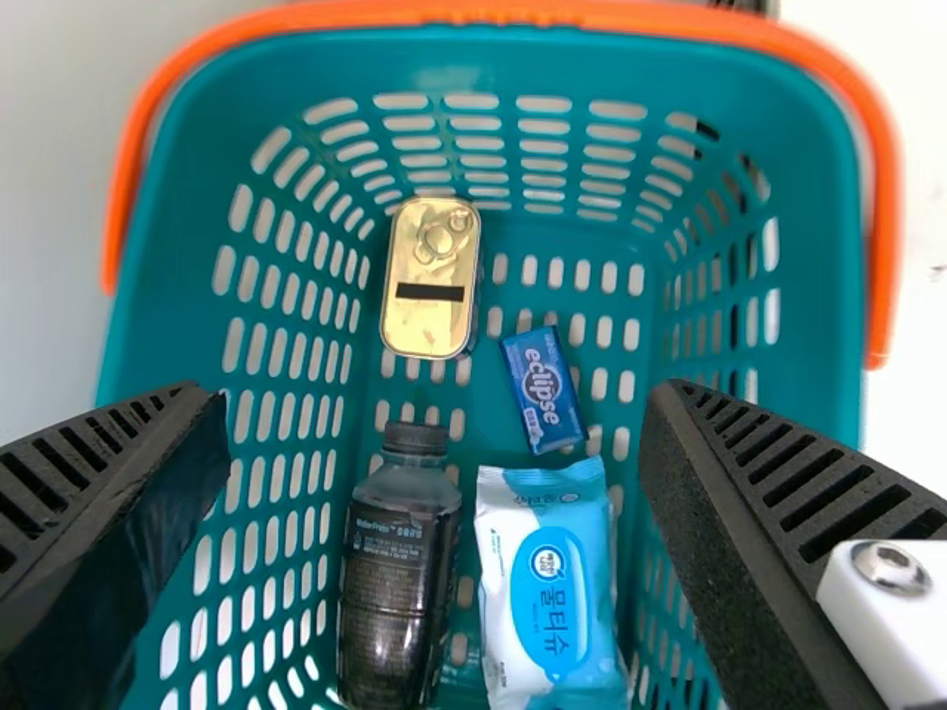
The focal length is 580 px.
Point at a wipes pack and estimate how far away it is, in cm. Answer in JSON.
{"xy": [551, 593], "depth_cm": 32.1}
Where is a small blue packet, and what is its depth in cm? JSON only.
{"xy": [545, 386], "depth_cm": 36.3}
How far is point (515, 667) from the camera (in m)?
0.321
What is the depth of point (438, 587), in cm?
32.7
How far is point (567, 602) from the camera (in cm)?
31.9
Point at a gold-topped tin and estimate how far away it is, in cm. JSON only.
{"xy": [432, 280], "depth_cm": 35.3}
